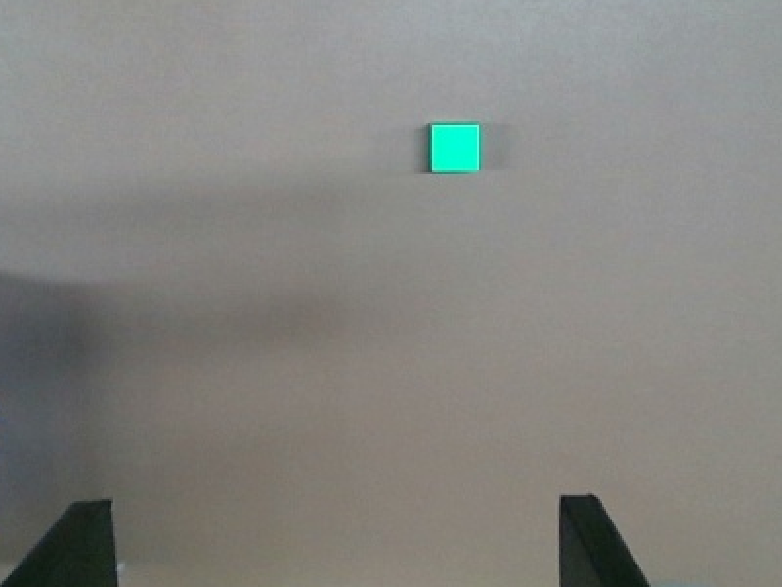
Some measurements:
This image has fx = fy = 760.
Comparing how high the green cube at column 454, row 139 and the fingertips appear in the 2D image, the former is higher.
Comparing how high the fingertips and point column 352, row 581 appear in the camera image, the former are higher.
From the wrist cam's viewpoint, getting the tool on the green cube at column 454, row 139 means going up.
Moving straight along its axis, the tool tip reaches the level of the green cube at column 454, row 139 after 410mm.
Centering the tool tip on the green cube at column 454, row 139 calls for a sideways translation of 64mm to the right.
